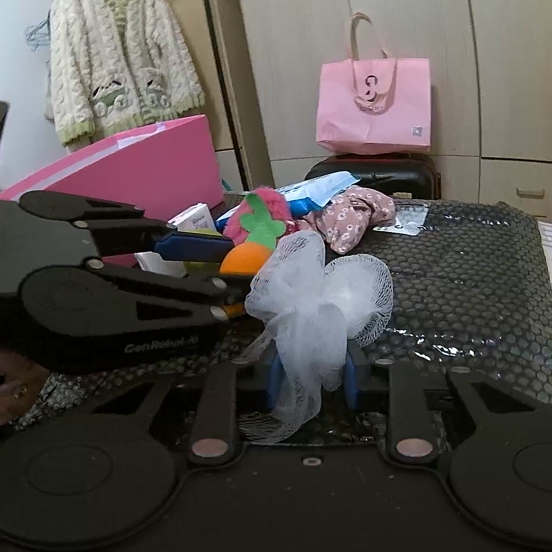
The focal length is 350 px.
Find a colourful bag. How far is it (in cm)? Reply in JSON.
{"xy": [374, 105], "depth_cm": 84.6}
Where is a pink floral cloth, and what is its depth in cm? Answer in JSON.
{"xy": [358, 208], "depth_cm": 28.1}
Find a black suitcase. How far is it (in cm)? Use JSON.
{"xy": [400, 175], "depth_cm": 84.3}
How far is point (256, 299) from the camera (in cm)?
15.0
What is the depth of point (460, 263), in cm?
23.7
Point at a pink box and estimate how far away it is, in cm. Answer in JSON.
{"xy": [162, 166], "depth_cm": 32.3}
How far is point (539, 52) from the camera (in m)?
0.686
